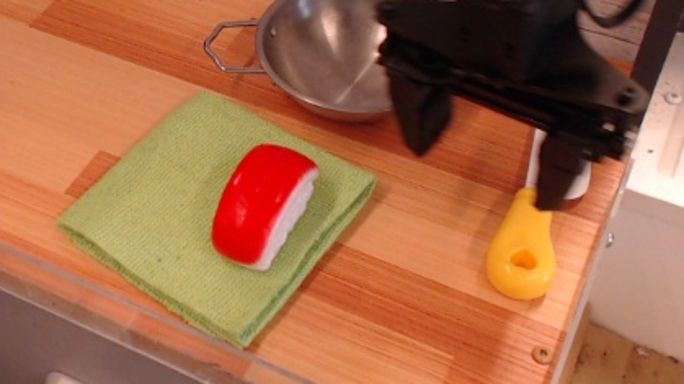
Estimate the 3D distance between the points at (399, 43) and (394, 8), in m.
0.01
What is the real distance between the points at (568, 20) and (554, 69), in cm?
2.3
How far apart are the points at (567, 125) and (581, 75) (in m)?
0.02
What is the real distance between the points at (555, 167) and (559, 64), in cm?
3.9
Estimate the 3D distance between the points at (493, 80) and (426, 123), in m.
0.06
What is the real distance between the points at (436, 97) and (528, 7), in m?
0.09
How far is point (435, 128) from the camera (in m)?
0.41
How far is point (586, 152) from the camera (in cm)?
34.4
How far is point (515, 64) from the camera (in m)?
0.34
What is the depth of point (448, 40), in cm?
36.1
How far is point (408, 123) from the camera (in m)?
0.40
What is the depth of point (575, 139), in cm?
34.3
